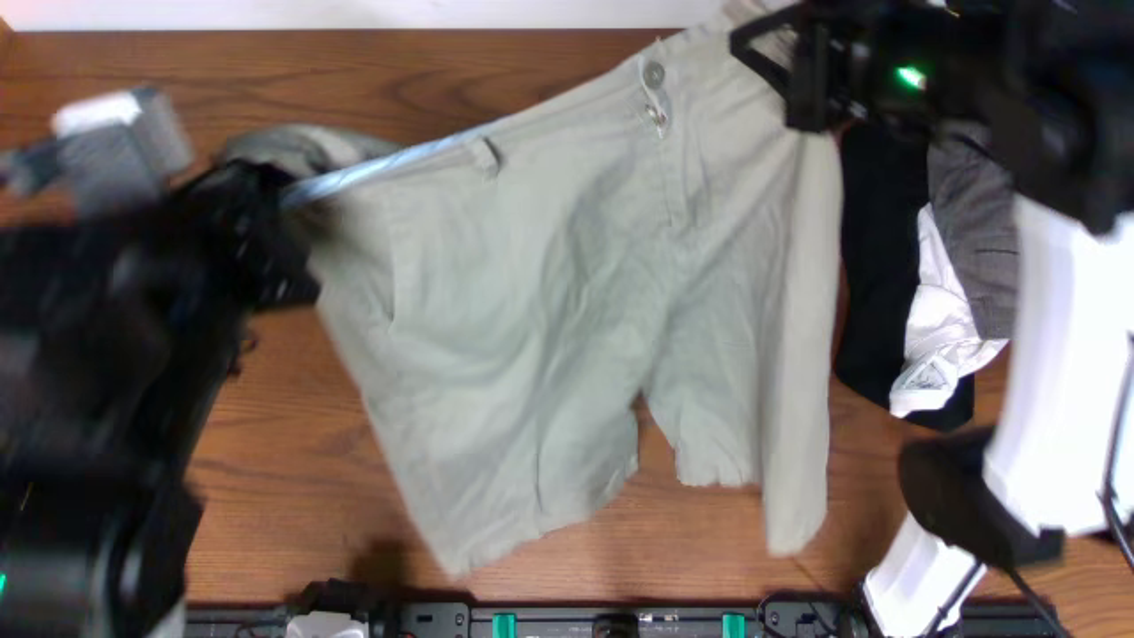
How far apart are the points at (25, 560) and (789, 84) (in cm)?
45.5
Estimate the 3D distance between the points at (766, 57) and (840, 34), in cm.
8.1
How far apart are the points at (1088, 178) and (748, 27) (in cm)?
24.8
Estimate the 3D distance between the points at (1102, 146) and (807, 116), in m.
0.165
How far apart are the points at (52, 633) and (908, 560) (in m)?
0.546
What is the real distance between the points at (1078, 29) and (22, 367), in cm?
43.8
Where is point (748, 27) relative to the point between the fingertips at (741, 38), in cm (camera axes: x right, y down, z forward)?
0.1, -0.1, -1.6
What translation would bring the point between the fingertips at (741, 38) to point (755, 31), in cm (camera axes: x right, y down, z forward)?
0.5, 0.3, -2.1
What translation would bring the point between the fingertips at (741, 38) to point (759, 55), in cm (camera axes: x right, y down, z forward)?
0.8, 1.7, -1.5
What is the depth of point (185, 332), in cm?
36.8
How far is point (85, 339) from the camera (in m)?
0.292
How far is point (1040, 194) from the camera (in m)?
0.360
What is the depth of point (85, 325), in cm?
28.9
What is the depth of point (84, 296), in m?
0.283
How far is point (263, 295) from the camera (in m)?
0.425
